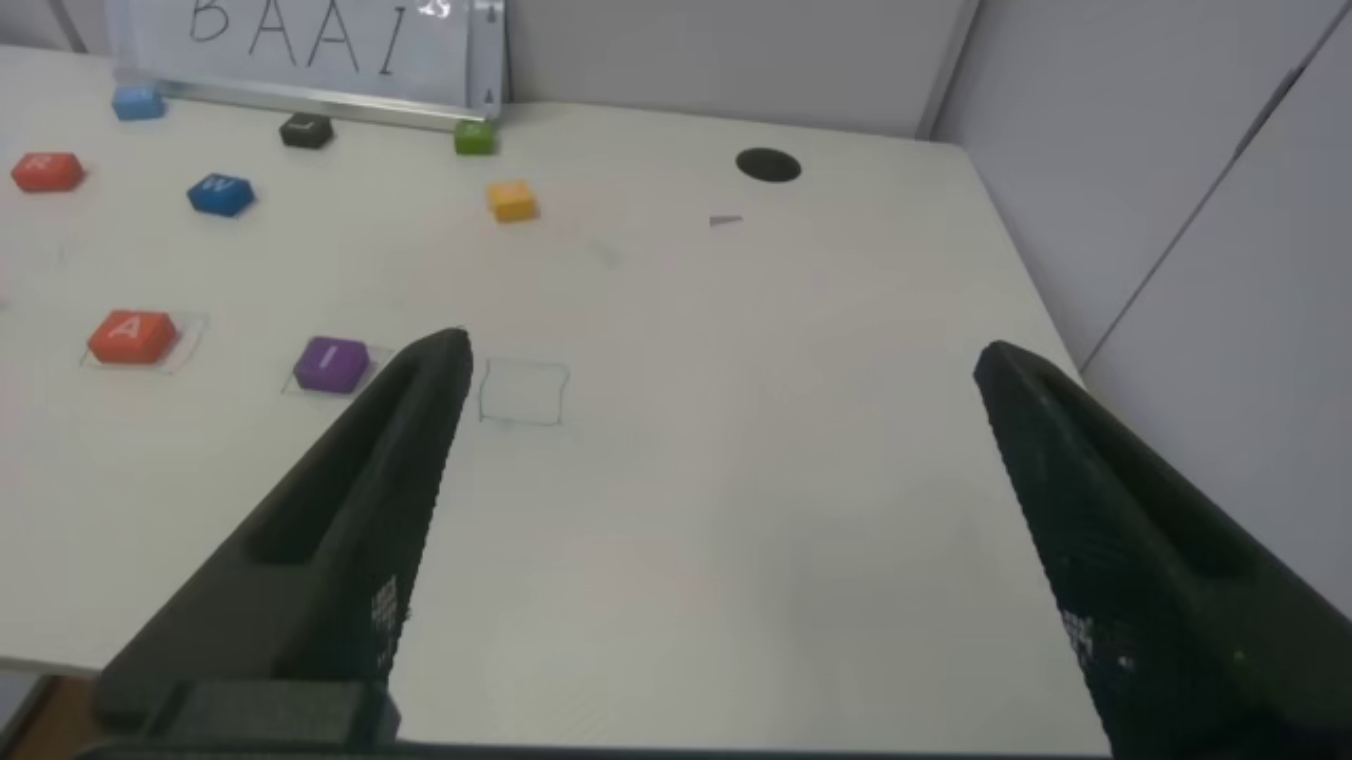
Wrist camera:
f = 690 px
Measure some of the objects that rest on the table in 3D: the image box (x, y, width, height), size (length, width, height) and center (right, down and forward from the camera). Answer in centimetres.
- purple letter block: [294, 338, 76, 55], [3.6, 2.8, 1.5], [-19.8, -0.7, 39.4] cm

